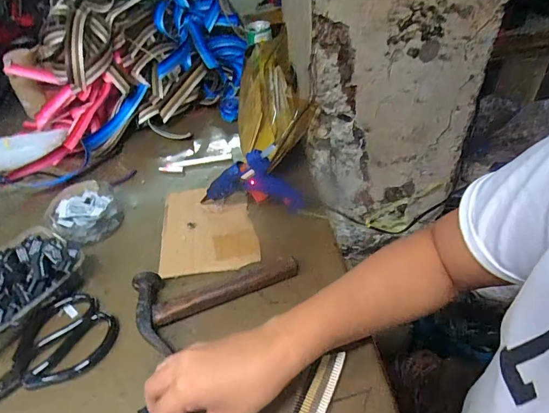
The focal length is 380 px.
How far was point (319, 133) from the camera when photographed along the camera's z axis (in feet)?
1.861

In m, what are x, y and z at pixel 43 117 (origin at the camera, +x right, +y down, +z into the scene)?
(-0.467, -0.178, 0.747)

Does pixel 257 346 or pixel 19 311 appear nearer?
pixel 257 346

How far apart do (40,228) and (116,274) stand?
128 mm

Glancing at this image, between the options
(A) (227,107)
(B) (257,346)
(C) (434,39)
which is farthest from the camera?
(A) (227,107)

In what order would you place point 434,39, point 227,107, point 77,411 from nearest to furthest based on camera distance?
point 77,411 → point 434,39 → point 227,107

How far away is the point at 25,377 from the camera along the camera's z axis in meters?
0.369

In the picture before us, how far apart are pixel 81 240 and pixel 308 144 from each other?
36.4 cm

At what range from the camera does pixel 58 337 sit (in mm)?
408

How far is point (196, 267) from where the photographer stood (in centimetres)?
46.2

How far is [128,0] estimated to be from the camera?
0.804 m

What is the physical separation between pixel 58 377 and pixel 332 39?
459 mm

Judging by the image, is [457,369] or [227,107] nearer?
[457,369]

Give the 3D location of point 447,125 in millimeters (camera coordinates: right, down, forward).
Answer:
(230, -107, 525)

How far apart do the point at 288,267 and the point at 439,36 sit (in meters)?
0.309

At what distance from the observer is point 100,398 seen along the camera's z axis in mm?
353

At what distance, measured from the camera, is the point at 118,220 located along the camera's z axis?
1.783 feet

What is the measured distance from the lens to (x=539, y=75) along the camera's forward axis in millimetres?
964

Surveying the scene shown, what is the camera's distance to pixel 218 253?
0.477m

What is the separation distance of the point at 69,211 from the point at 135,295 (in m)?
0.178

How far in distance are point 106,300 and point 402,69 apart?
0.445 meters

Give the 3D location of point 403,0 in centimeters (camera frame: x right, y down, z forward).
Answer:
(13.3, -21.3, 40.8)

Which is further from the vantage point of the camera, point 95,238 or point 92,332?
point 95,238
